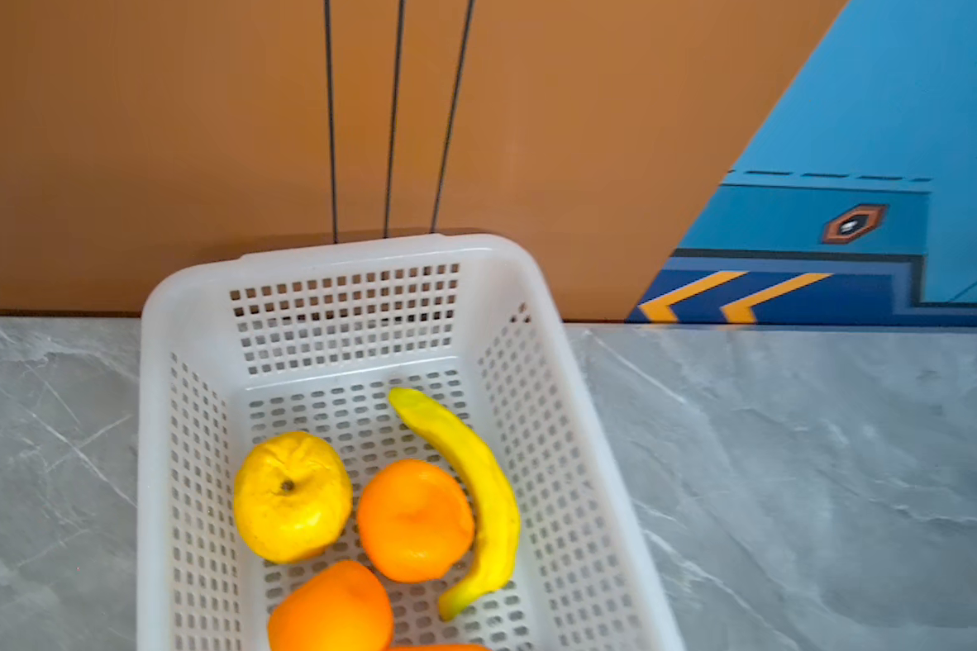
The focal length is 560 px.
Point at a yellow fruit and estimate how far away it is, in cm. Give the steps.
Location: (293, 482)
Edges: (267, 441), (315, 554)
Size in the image = sqrt((315 - 267)**2 + (554 - 441)**2) = 123 px
Physical size ~ 7.2 cm
Depth = focal length * physical size / size in the image = 560 * 7.2 / 123 = 32.8 cm
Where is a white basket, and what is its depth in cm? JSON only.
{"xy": [282, 340], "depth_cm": 41.4}
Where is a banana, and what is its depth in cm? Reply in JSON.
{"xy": [431, 420], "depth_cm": 41.2}
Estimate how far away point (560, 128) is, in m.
0.354
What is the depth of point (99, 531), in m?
0.384
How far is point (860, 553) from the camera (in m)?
0.439
